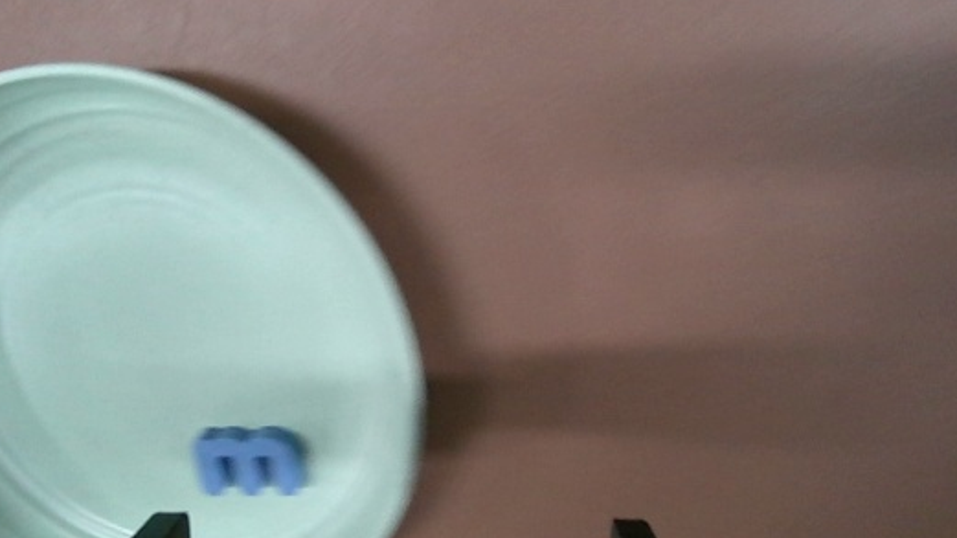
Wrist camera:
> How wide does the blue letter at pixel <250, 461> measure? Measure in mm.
Approx. 24 millimetres.
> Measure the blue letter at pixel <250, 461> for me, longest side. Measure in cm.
Approx. 4.0 centimetres.
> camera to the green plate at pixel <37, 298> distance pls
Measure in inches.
Approx. 9.8 inches.
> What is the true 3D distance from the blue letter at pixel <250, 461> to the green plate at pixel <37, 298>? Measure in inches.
Approx. 3.7 inches.
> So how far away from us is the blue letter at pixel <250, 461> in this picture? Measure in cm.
Approx. 24.7 centimetres.
